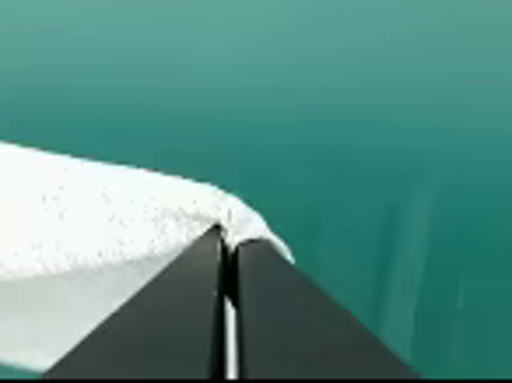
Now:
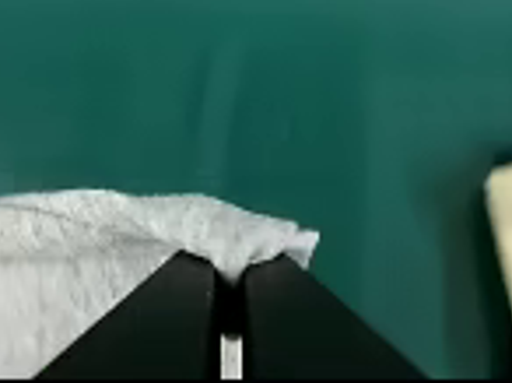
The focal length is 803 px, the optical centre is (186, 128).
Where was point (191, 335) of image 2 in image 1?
on the gripper
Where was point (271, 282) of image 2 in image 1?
on the gripper
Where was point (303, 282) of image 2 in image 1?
on the gripper
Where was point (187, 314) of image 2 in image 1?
on the gripper
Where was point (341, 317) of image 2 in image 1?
on the gripper
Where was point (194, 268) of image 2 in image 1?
on the gripper
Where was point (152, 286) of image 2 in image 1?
on the gripper
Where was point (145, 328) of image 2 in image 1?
on the gripper
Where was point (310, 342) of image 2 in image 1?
on the gripper
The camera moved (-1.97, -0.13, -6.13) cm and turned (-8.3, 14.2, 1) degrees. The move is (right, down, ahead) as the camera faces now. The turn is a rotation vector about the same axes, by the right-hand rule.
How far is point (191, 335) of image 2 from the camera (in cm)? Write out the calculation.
Same point in image 1: it moves with the camera, so can't triangulate
Depth ≈ 11.8 cm
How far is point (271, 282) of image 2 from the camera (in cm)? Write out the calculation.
Same point in image 1: it moves with the camera, so can't triangulate
Depth ≈ 13.6 cm
